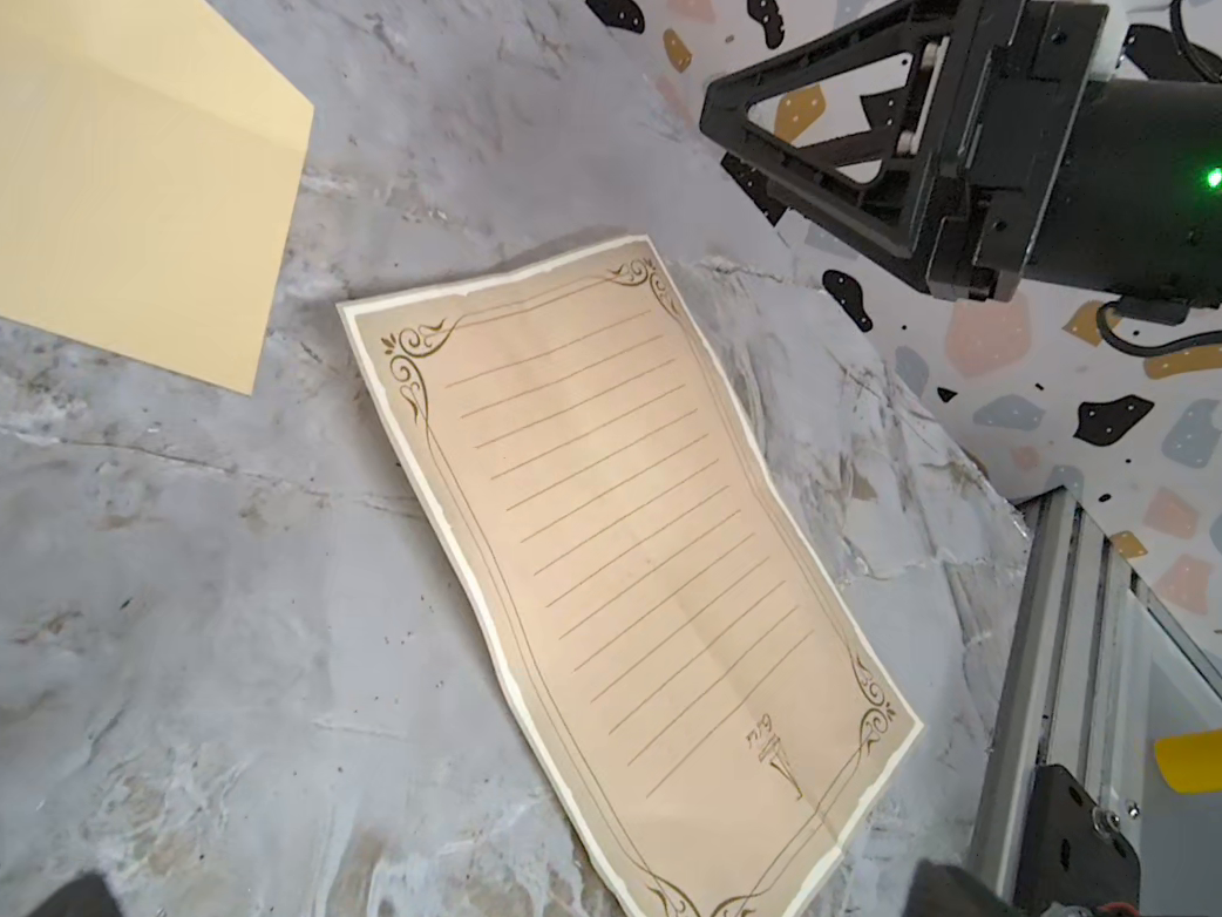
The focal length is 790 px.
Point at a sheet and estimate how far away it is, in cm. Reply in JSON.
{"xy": [717, 719], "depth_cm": 31.3}
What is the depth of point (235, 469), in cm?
25.4
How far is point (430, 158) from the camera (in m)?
0.357
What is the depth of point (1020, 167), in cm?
21.0
